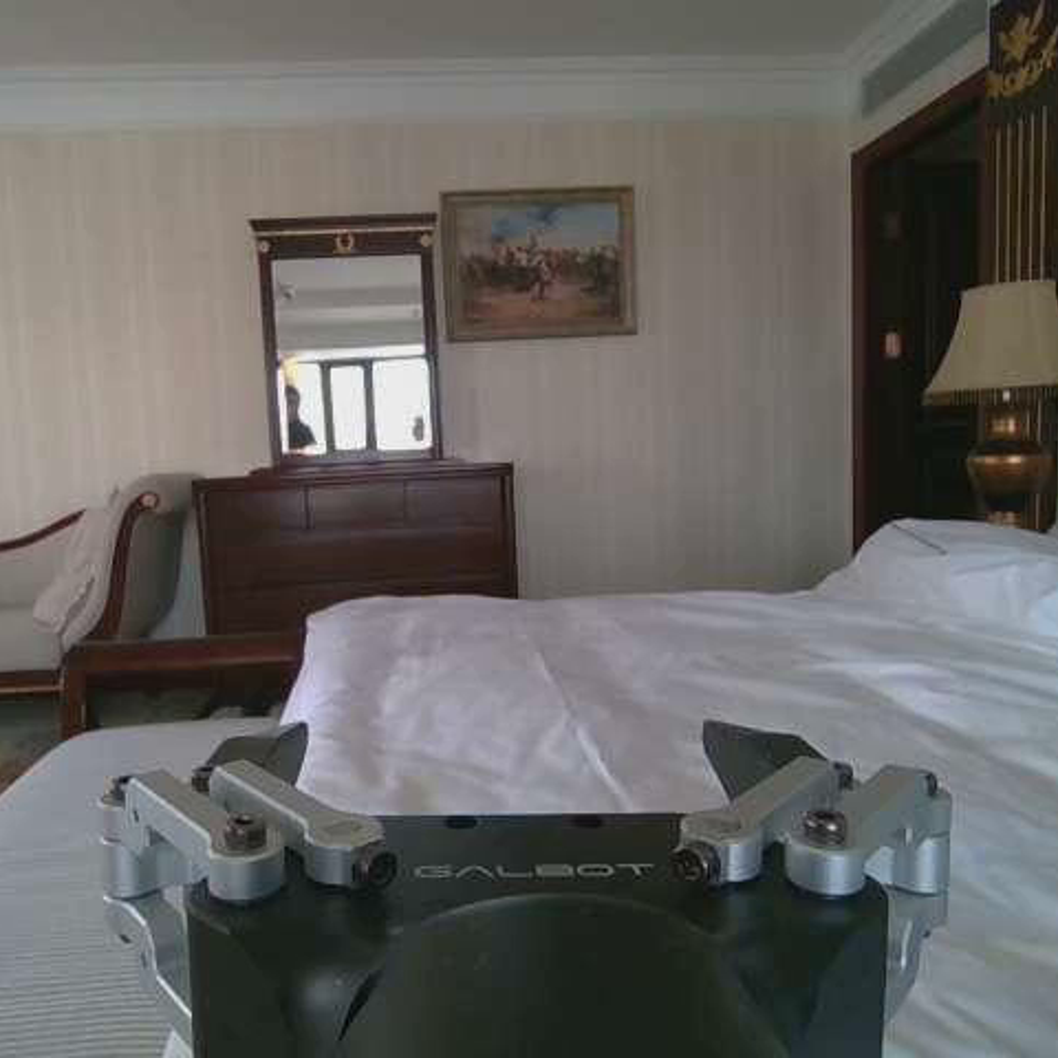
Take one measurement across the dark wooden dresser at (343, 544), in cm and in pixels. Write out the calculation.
Actual span ≈ 114.9 cm
Opposite edges: (201, 555), (515, 531)
Span in the image = √((515 − 201)² + (555 − 531)²) = 315 px
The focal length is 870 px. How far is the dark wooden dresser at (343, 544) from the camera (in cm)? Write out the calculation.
Depth = focal length × actual span ÷ span in the image = 870 × 114.9 ÷ 315 = 317.3 cm
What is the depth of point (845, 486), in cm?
380.8
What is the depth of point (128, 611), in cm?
294.5
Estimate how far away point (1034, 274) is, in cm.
265.0
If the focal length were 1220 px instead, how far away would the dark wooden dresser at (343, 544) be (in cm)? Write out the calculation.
Depth = focal length × actual span ÷ span in the image = 1220 × 114.9 ÷ 315 = 445.0 cm
